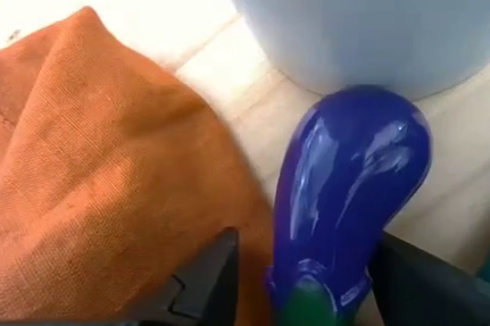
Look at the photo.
Checking alignment with the orange cloth seen at column 74, row 180: does the arm go left or right?
[A] right
[B] left
[B] left

so is the white pot seen at column 381, row 21 left of the tool tip or what
[A] No
[B] Yes
[A] No

What is the lateral distance, with direction, from the gripper tips to the dark purple produce seen at column 351, row 202? In millimeters, please.
right: 9 millimeters

